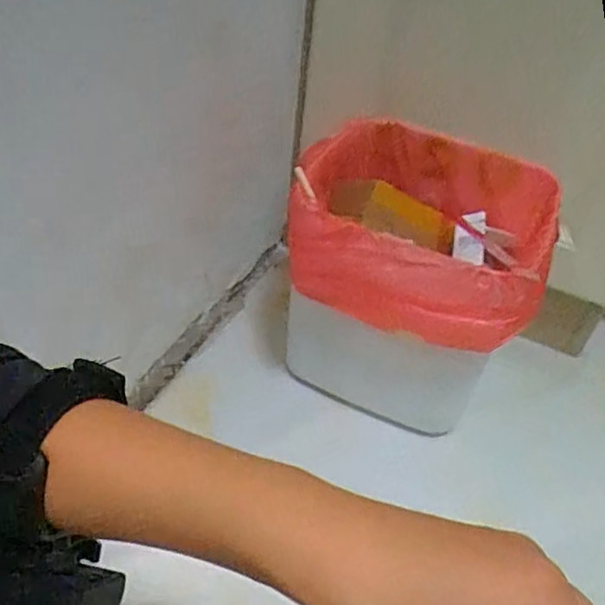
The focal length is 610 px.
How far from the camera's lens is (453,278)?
1.604 ft

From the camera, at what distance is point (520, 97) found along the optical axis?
806 millimetres

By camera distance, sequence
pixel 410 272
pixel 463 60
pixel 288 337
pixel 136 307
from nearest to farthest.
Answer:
pixel 410 272, pixel 136 307, pixel 288 337, pixel 463 60

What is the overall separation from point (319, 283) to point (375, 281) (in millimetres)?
56

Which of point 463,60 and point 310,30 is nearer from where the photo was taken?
point 310,30

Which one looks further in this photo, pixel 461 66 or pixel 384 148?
pixel 461 66

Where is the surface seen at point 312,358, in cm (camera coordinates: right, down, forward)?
(1.1, 6.3, 68.5)

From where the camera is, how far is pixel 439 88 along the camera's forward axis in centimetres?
77.6

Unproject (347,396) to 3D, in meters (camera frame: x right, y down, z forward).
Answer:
(0.051, 0.106, 0.692)

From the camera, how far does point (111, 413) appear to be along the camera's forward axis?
221 millimetres

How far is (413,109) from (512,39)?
141mm

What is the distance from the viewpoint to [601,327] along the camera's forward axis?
784mm

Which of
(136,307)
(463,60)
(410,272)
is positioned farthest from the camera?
(463,60)

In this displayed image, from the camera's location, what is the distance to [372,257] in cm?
49.4

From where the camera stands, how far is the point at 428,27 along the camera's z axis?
696 mm

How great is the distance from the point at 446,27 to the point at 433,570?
662mm

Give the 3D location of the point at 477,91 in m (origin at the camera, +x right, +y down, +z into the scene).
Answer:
(0.226, -0.273, 0.790)

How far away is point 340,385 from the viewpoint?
0.688m

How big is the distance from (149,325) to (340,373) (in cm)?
21.6

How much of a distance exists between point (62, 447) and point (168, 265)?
0.370 m

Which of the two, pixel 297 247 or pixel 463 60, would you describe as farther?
pixel 463 60

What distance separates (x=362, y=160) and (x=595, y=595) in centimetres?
46.4

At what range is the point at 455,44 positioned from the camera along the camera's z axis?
28.70 inches
